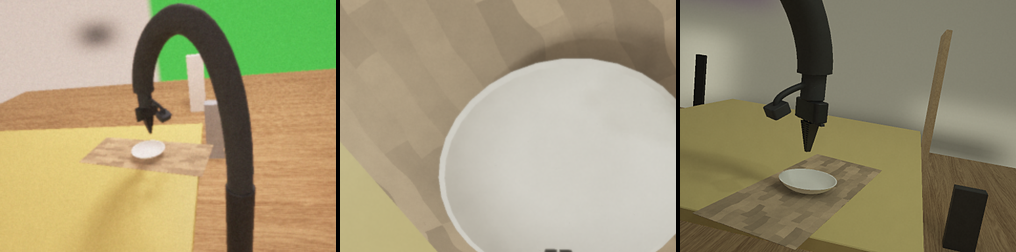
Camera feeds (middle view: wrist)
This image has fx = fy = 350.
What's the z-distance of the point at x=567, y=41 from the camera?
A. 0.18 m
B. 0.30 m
A
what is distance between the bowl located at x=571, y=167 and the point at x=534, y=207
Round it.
0.04 m
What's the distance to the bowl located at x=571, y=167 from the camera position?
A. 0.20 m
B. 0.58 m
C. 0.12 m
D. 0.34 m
A
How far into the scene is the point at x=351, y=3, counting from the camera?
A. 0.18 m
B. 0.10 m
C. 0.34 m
A
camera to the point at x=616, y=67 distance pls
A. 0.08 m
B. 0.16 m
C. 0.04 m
B
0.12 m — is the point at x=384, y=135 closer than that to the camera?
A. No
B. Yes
A
